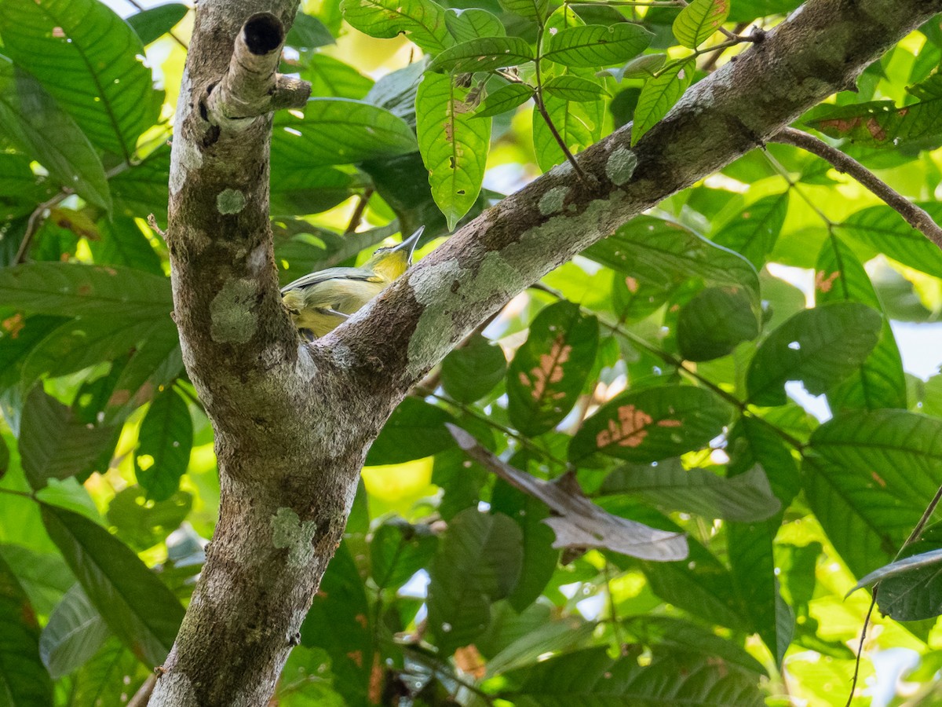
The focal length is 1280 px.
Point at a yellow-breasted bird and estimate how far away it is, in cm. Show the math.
Pixel: (344, 288)
Endpoints: (291, 316), (423, 230)
Size in pixels = √((423 − 291)² + (316 − 230)²) = 158 px
Real size ≈ 11.3 cm
Distance = focal length × real size ÷ size in pixels = 1280 × 11.3 ÷ 158 = 91.5 cm
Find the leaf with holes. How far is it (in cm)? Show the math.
Pixel: (651, 425)
Endpoints: (571, 442), (729, 408)
Size in pixels = √((729 − 571)² + (442 − 408)²) = 162 px
Real size ≈ 12.1 cm
Distance = focal length × real size ÷ size in pixels = 1280 × 12.1 ÷ 162 = 95.6 cm
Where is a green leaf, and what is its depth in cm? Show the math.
Pixel: (697, 490)
Endpoints: (604, 481), (780, 503)
Size in pixels = √((780 − 604)² + (503 − 481)²) = 177 px
Real size ≈ 12.6 cm
Distance = focal length × real size ÷ size in pixels = 1280 × 12.6 ÷ 177 = 91.1 cm
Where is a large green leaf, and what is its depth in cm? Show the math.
Pixel: (673, 255)
Endpoints: (589, 246), (757, 274)
Size in pixels = √((757 − 589)² + (274 − 246)²) = 170 px
Real size ≈ 12.1 cm
Distance = focal length × real size ÷ size in pixels = 1280 × 12.1 ÷ 170 = 91.1 cm
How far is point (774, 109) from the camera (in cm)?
72.3
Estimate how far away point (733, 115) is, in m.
0.728
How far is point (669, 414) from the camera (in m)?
0.954
